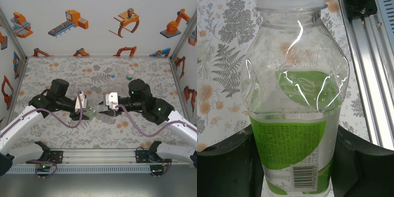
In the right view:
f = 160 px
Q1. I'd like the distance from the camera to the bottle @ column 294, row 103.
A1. 0.077 m

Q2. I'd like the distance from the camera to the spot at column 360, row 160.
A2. 0.062 m

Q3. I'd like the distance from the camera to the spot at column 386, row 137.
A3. 0.328 m

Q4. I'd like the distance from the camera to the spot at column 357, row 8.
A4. 0.389 m

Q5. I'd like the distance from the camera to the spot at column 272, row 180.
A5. 0.103 m

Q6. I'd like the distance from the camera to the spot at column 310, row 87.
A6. 0.076 m

